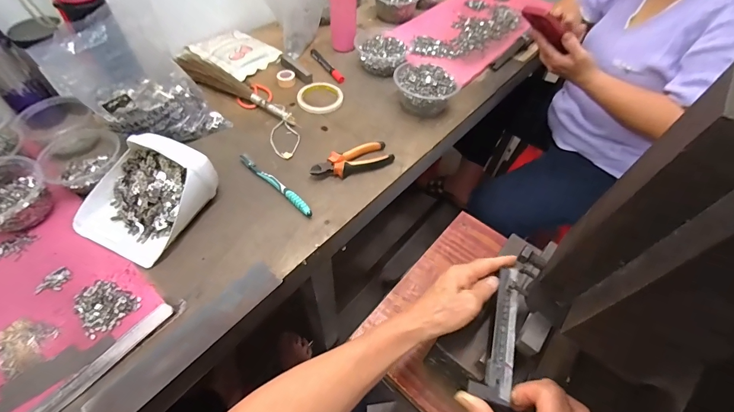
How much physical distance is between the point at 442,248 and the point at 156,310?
423mm

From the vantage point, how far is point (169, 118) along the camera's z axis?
586 mm

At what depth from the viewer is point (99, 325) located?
16.50 inches

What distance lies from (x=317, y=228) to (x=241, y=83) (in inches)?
15.31

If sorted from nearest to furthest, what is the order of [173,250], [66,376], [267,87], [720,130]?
[720,130] → [66,376] → [173,250] → [267,87]

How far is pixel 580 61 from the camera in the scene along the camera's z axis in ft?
2.180

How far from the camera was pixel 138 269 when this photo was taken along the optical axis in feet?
1.549

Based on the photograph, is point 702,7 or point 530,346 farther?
point 702,7

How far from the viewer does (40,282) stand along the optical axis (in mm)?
446

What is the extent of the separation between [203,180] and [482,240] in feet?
1.504

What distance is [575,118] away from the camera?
32.94 inches

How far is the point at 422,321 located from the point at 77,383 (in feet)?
1.307

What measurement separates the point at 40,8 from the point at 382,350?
0.748m

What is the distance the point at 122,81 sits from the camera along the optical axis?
0.576 meters

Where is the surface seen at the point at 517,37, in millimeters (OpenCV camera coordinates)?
(391, -439, 878)

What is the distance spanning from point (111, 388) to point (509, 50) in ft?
3.294

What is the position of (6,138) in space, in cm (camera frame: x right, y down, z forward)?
(-53.4, -10.0, 49.9)

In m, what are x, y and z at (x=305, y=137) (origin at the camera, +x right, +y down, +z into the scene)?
(-0.121, -0.134, 0.658)

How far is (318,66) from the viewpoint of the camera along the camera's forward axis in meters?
0.794

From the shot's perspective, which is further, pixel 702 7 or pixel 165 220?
pixel 702 7

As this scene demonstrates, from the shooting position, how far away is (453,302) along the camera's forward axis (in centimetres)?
35.4

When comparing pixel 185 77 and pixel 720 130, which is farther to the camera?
pixel 185 77

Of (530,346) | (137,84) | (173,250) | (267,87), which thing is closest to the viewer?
(530,346)
